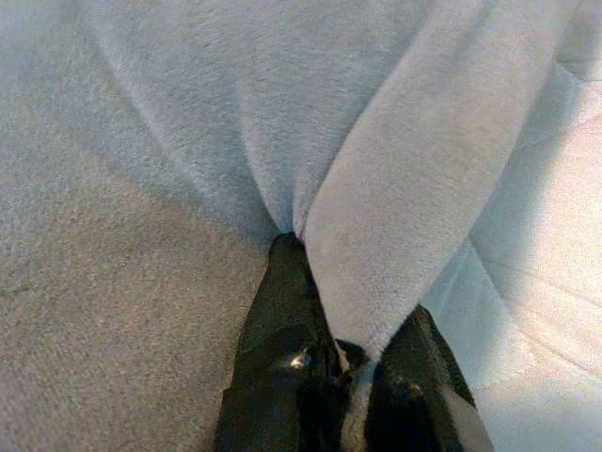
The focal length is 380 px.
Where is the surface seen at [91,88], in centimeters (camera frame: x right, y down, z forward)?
(-4.8, -3.1, 8.8)

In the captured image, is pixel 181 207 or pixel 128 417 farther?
pixel 181 207

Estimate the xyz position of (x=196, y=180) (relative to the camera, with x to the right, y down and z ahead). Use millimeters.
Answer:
(-25, -10, 90)

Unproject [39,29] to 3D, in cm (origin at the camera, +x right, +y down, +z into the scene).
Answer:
(-6.0, -4.4, 8.8)

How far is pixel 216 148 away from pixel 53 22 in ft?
0.155

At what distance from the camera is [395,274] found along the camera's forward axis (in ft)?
0.208

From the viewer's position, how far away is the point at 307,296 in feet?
0.218

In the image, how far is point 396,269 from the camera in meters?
0.063

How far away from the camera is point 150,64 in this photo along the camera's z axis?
8.5 centimetres

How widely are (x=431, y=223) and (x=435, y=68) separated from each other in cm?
3.4

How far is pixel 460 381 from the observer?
0.203 ft

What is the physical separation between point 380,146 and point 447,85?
1.9 cm

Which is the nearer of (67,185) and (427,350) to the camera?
(427,350)

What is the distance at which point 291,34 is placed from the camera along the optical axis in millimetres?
79

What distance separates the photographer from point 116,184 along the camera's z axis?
0.087 meters

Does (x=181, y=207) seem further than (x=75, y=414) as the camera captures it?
Yes

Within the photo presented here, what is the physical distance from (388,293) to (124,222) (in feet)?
0.194

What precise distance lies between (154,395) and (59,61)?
0.252ft

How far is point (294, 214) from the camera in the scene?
0.086m

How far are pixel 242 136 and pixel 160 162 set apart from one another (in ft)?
0.067

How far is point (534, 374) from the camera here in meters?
0.129
